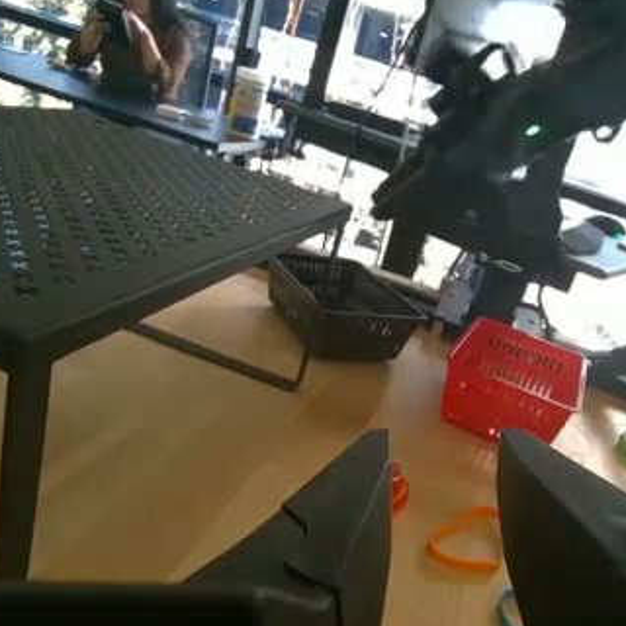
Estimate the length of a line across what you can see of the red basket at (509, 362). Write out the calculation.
Real size: about 10.4 cm
Edges: (449, 363), (573, 411)
Apparent size = sqrt((573 - 449)^2 + (411 - 363)^2) = 133 px
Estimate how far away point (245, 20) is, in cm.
236.2
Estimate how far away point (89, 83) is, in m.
2.285
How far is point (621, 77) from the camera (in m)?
0.411
